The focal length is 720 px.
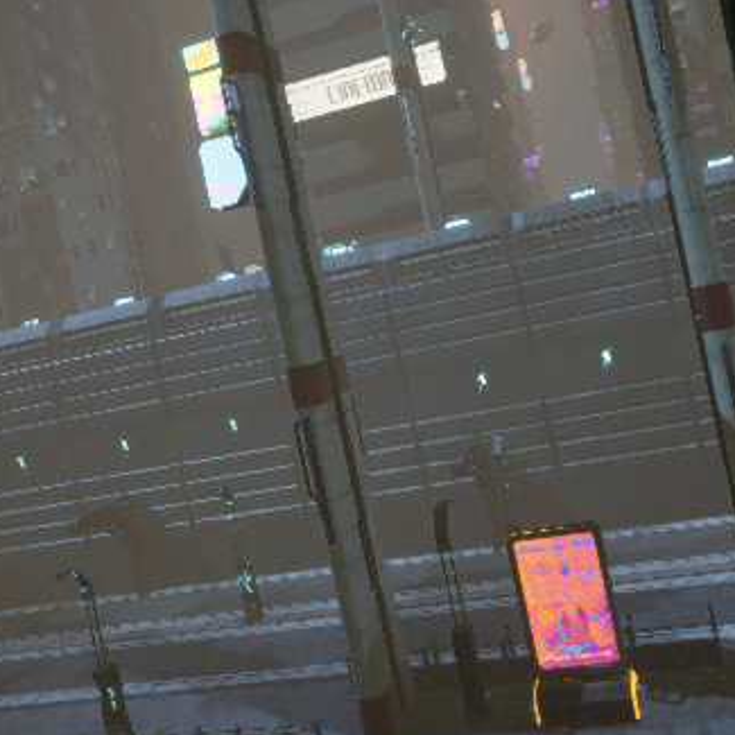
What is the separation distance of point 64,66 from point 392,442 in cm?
3925

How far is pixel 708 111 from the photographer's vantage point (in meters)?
35.2

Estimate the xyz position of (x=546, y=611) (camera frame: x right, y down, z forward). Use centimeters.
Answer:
(624, 817, 2500)

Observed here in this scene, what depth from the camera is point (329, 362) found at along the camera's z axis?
2063 cm

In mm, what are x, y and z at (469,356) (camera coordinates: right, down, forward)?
(4579, -613, 31232)

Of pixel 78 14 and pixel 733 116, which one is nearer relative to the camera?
pixel 733 116

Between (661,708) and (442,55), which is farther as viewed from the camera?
(442,55)

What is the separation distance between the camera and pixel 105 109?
54.8 metres

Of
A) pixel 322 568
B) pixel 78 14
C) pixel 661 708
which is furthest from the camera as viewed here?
pixel 78 14

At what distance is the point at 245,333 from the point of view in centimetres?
3513

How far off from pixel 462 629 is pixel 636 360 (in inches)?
560

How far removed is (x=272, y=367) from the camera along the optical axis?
34.9 meters

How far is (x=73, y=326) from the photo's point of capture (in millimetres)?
39360

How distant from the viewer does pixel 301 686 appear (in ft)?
82.3

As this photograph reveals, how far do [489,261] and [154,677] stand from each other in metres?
20.1

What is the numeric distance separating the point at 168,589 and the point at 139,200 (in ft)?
107

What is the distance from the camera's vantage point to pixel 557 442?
3059 cm

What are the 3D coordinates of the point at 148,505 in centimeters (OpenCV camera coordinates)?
(-1018, 637, 3859)

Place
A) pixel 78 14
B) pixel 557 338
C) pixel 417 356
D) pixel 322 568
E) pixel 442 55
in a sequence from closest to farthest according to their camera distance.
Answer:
1. pixel 557 338
2. pixel 417 356
3. pixel 322 568
4. pixel 442 55
5. pixel 78 14

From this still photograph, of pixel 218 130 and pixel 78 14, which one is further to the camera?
pixel 78 14

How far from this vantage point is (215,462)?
36.8m

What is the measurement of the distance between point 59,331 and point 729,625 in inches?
1320

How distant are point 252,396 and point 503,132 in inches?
1098
